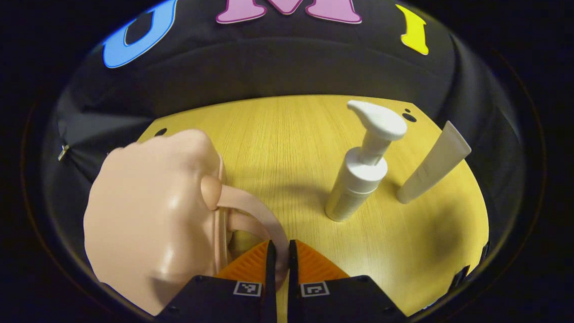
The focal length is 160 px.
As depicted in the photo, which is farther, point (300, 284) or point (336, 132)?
point (336, 132)

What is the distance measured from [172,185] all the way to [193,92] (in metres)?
0.446

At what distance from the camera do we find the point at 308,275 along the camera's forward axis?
7.7 cm

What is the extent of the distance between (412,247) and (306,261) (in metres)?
0.213

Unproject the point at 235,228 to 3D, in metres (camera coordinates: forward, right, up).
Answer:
(0.175, -0.063, -0.092)

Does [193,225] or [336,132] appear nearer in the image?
[193,225]

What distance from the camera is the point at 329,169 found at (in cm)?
28.1

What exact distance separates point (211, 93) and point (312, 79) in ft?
1.000

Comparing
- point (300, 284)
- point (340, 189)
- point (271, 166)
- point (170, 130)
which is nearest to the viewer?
point (300, 284)

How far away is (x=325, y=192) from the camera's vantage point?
24.7 cm

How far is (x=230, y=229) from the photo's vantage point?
6.88 inches

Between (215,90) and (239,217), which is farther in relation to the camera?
(215,90)

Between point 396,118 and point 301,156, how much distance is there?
8.69 inches

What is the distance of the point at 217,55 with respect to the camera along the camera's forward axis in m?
0.314

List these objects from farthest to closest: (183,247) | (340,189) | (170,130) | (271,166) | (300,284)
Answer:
1. (170,130)
2. (271,166)
3. (340,189)
4. (183,247)
5. (300,284)

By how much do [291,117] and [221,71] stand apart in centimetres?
25.5

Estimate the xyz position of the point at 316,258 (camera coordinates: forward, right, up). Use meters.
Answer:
(0.100, 0.022, -0.082)

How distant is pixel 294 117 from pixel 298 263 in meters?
0.363

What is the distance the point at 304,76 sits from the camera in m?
0.408

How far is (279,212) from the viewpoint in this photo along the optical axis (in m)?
0.227

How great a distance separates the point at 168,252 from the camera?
77 millimetres

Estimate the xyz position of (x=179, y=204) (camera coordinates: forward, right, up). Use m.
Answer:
(0.105, -0.086, -0.038)

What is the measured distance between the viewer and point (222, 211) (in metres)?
0.150
